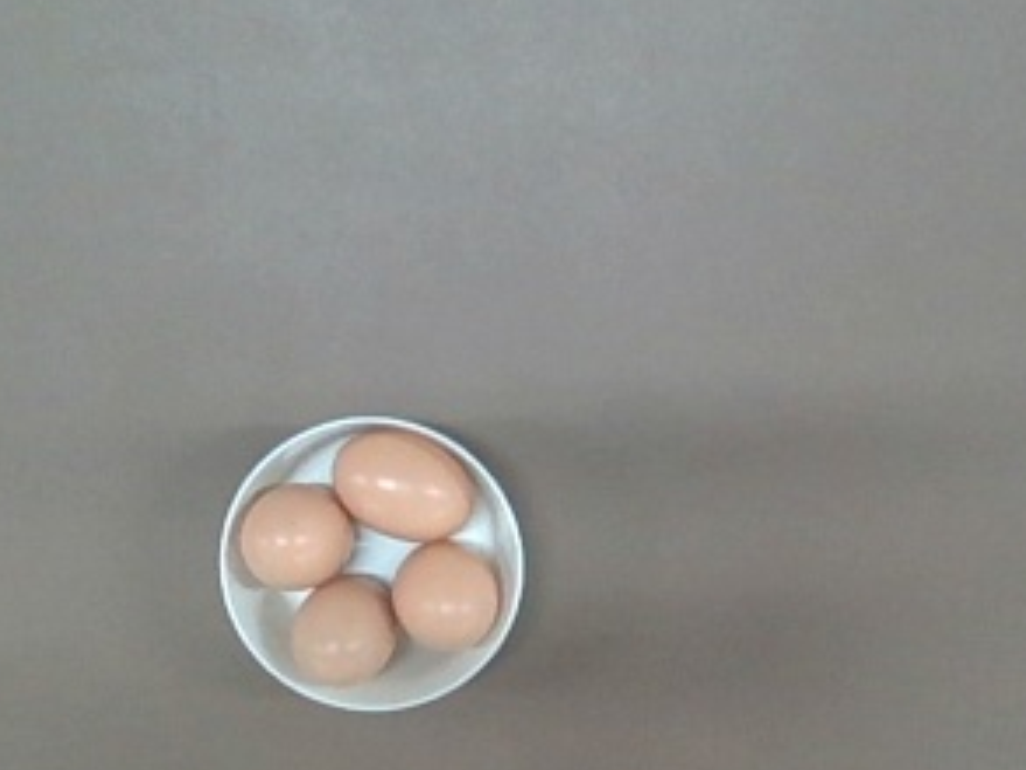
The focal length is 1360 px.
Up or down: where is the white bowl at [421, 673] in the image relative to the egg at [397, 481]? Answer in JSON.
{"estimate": "down"}

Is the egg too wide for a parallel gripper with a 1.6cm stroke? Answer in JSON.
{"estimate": true}

